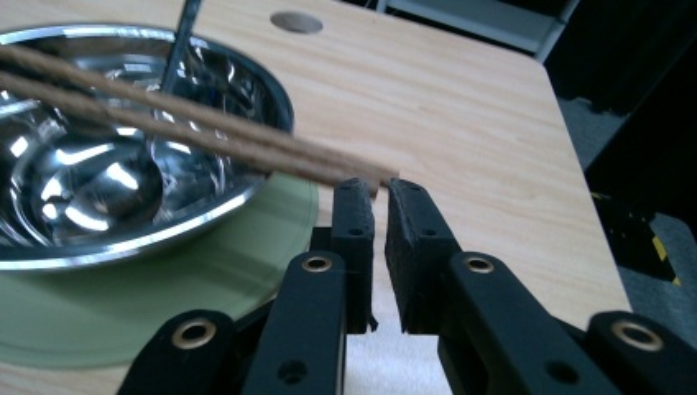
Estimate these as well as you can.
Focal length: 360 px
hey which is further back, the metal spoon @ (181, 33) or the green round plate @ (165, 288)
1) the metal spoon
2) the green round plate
1)
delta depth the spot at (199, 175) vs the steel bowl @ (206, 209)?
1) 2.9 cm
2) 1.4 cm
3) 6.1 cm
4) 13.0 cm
3)
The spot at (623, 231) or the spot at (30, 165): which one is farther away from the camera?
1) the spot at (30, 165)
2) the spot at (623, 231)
2)
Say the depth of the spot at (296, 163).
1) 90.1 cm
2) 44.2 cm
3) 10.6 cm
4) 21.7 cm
3)
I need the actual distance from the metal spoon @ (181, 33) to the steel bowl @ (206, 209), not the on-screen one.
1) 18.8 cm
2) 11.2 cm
2)
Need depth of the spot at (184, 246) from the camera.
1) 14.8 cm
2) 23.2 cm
1)
